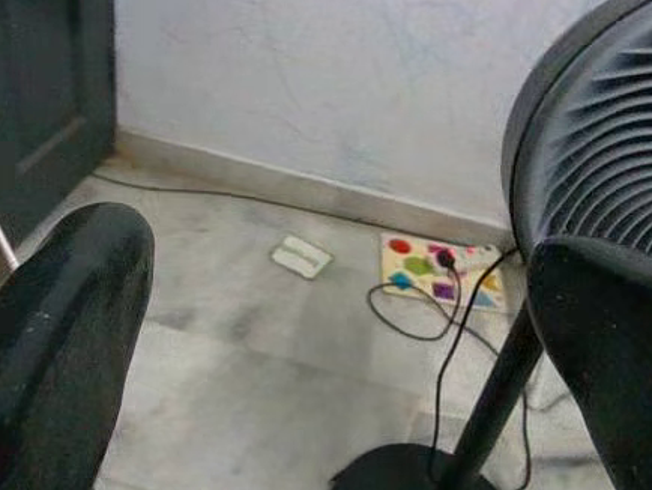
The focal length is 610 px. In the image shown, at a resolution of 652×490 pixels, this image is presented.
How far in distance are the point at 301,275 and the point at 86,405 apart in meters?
1.12

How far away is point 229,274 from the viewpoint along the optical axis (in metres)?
1.16

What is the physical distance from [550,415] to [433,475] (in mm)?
267

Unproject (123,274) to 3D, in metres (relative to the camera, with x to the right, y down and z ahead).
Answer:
(-0.028, 0.004, 0.084)

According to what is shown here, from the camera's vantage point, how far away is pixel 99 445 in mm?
82

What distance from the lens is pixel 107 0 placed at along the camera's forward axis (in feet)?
3.85

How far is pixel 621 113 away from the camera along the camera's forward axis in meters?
0.38

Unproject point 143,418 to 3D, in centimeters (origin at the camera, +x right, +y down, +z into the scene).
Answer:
(-27.2, 25.8, 91.4)

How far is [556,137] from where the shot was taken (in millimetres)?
380

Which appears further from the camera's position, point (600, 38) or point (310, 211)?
point (310, 211)

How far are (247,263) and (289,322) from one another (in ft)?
0.54

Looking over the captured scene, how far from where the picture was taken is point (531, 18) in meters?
1.10

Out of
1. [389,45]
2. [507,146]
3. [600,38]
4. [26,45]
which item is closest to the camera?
[600,38]

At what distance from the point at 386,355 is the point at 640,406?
3.351 feet

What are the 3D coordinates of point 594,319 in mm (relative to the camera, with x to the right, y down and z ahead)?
(38, 10, 87)

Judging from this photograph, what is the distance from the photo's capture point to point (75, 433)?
71 millimetres

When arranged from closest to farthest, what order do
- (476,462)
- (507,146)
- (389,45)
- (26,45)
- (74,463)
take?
(74,463), (507,146), (476,462), (26,45), (389,45)

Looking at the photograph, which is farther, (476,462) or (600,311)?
(476,462)

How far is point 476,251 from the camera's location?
4.384 ft

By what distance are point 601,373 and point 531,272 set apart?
0.082 feet

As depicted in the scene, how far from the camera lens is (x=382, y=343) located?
110.0 cm

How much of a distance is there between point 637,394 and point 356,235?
1.24 meters

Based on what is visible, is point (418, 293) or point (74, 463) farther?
point (418, 293)
